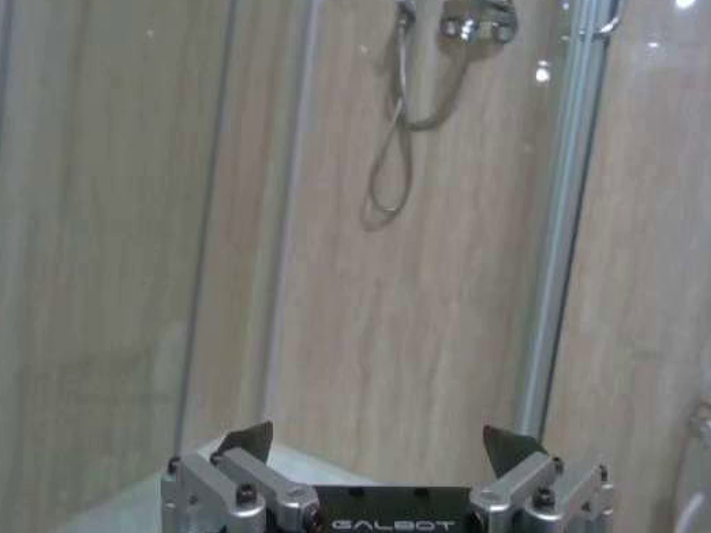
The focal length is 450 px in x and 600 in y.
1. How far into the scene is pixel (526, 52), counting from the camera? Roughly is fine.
roughly 126 cm
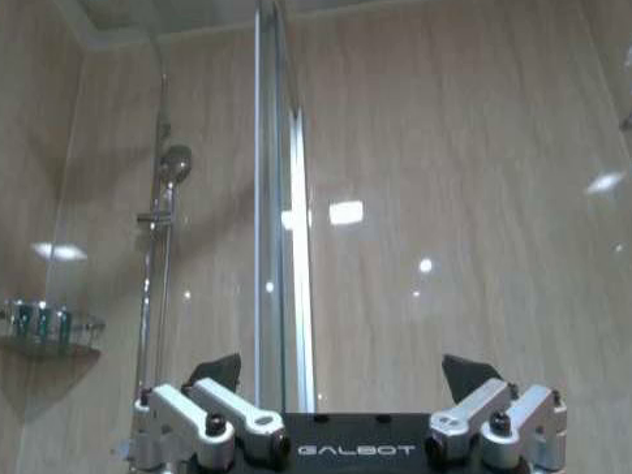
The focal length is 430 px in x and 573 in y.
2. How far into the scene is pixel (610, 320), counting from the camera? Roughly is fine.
roughly 123 cm
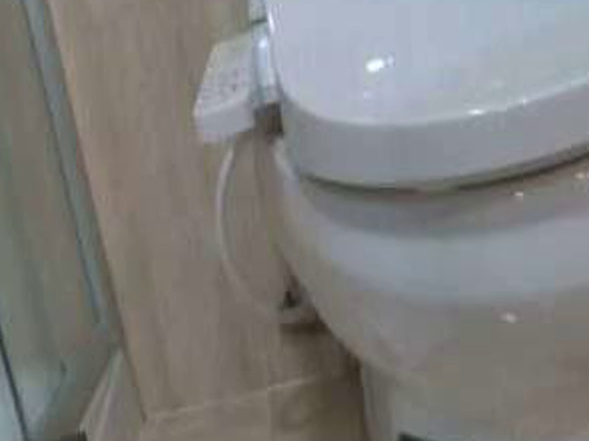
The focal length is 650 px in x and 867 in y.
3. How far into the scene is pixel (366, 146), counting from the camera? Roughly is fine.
roughly 55 cm
